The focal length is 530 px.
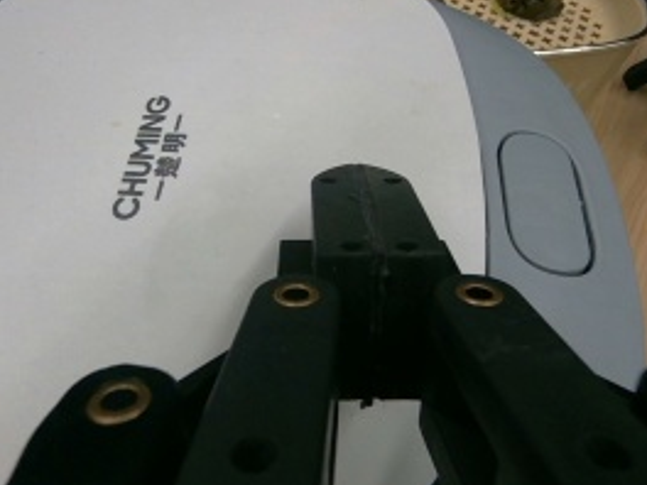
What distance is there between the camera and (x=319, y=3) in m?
0.162

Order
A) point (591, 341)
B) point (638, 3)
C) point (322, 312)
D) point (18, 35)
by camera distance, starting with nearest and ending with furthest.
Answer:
1. point (322, 312)
2. point (591, 341)
3. point (18, 35)
4. point (638, 3)

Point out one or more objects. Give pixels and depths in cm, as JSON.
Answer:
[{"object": "grey oval push button", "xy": [540, 202], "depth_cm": 12.6}]

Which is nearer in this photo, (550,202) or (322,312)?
(322,312)

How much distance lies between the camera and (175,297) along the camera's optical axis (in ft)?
0.364

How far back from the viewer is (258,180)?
12.5cm

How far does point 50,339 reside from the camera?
106 millimetres

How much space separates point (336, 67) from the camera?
0.481ft

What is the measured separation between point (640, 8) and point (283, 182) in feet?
1.177

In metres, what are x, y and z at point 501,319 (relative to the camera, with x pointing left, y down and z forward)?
(-0.024, 0.010, 0.071)

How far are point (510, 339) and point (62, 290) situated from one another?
89mm

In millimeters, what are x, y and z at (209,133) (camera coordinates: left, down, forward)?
(29, -27, 132)

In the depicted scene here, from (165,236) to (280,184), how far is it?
0.028 meters

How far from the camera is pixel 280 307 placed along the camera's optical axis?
73 millimetres

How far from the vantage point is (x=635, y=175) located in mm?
449

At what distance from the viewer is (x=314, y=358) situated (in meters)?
0.063

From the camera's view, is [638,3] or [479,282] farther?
[638,3]

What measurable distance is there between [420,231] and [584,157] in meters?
0.072
